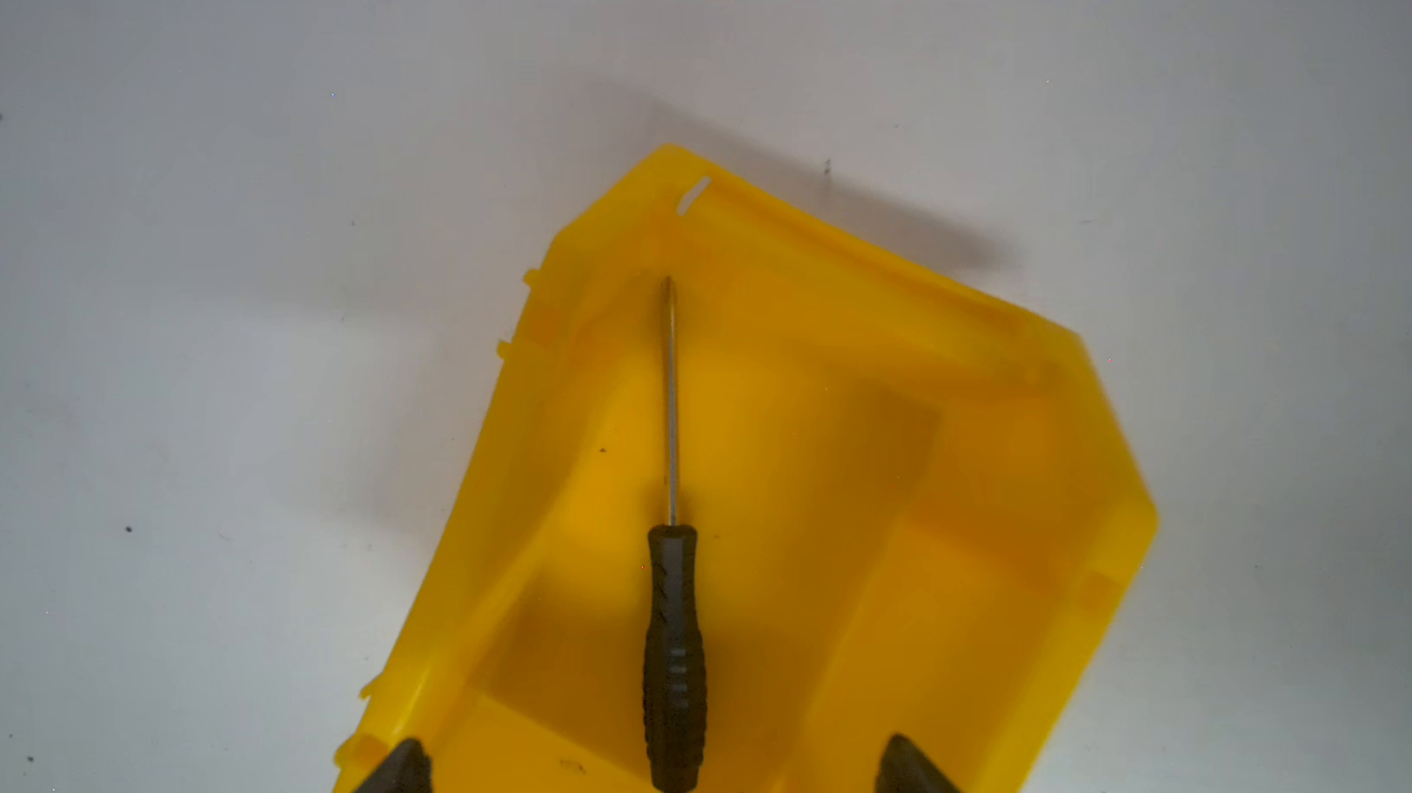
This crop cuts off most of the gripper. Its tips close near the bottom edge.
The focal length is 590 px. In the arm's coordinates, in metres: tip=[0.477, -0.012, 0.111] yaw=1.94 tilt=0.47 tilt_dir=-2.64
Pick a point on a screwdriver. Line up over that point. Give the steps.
Screwdriver: at (672, 675)
Going straight down, the gripper lands at: (661, 616)
Offset right in the image ≈ 0.003 m
Offset up in the image ≈ -0.015 m
Image right, in the arm's axes = (cos(yaw), sin(yaw)) = (cos(1.94), sin(1.94)) = (-0.361, 0.933)
Image up, in the arm's axes = (-sin(yaw), cos(yaw)) = (-0.933, -0.361)
Move = offset right · image right + offset up · image up = 0.003 · (-0.361, 0.933) + (-0.015) · (-0.933, -0.361) = (0.013, 0.008) m
Target = tip + move = (0.477, -0.012) + (0.013, 0.008) = (0.490, -0.004) m
Length of the move = √(0.013² + 0.008²) = 0.015 m
Lined up before the move (within 0.02 m)? 0.015 < 0.02, so yes
